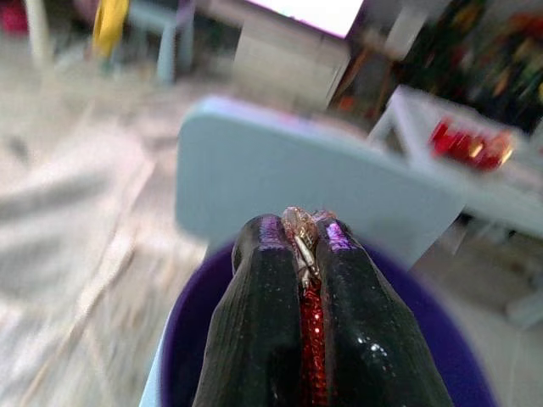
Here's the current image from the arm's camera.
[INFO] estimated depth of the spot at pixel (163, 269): 93.4 centimetres
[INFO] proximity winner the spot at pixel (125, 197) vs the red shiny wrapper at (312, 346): the red shiny wrapper at (312, 346)
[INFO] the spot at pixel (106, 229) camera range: 96.3 centimetres
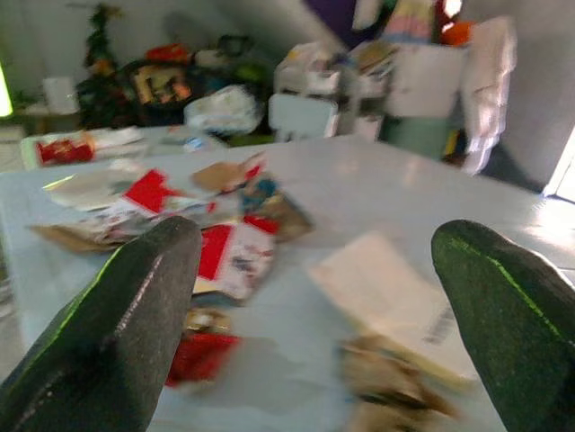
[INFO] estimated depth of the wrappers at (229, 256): 35.4 centimetres
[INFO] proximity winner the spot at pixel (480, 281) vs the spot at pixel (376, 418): the spot at pixel (480, 281)
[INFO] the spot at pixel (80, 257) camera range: 36.1 centimetres
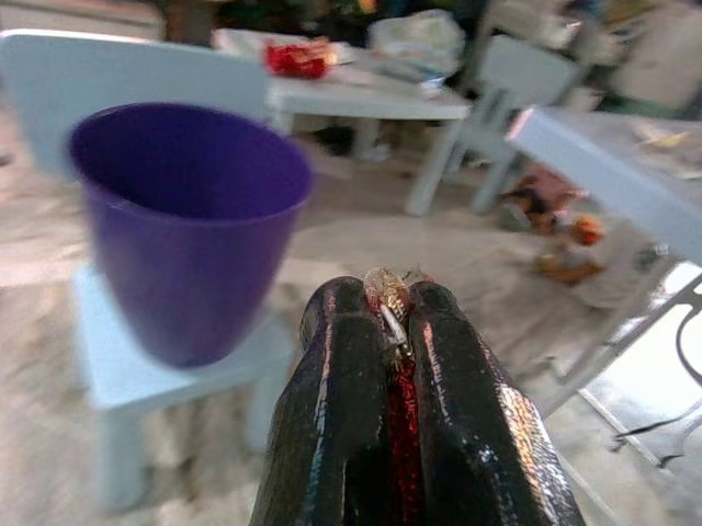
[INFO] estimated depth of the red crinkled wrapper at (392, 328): 8.8 centimetres
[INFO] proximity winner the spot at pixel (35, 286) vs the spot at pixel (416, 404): the spot at pixel (416, 404)
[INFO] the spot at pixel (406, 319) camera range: 8.8 centimetres
